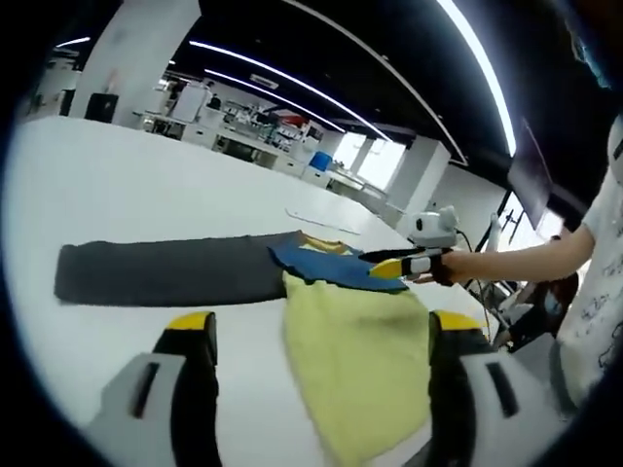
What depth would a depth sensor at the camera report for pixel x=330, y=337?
224 mm

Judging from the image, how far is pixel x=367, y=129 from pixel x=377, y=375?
6426 mm

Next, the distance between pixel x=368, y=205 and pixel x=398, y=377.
2865 mm

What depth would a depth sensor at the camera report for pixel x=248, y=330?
189 mm

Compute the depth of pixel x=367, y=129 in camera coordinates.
5641 mm

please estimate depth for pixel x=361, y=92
3846 mm

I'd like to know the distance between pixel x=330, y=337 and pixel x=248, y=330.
99 mm

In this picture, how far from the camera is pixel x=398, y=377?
196 mm

